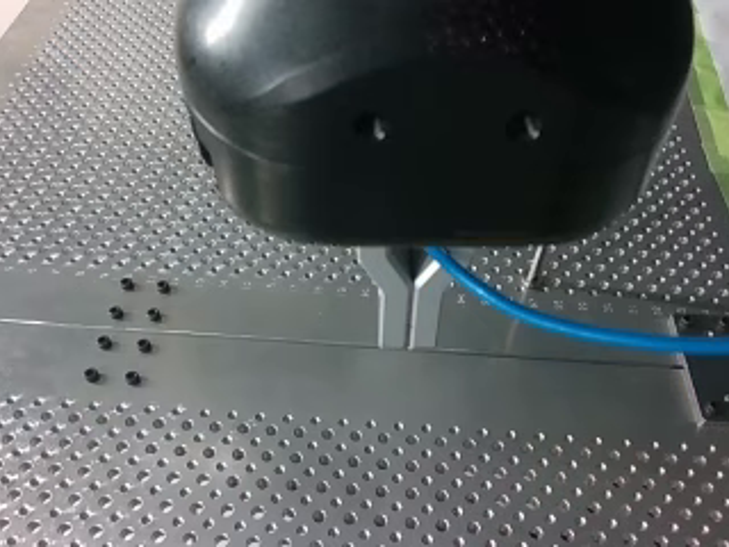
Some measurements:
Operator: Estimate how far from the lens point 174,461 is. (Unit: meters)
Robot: 0.467 meters from the camera.
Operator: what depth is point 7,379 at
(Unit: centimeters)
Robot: It's 50.7 centimeters away.
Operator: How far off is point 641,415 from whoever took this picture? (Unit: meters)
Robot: Around 0.506 meters.
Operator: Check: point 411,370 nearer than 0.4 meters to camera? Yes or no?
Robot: no
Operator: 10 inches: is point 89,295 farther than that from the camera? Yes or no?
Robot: yes
